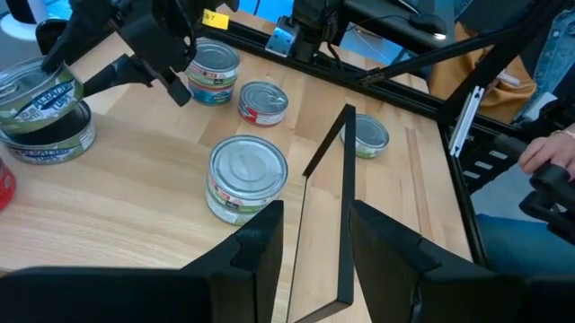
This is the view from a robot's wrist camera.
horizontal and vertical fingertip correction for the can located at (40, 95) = Left 25 cm, up 2 cm
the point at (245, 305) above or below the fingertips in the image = Below
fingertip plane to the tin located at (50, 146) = 19 cm
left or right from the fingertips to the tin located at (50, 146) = Left
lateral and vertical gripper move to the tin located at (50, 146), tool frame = Left 26 cm, down 3 cm
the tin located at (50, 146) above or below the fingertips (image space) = Above
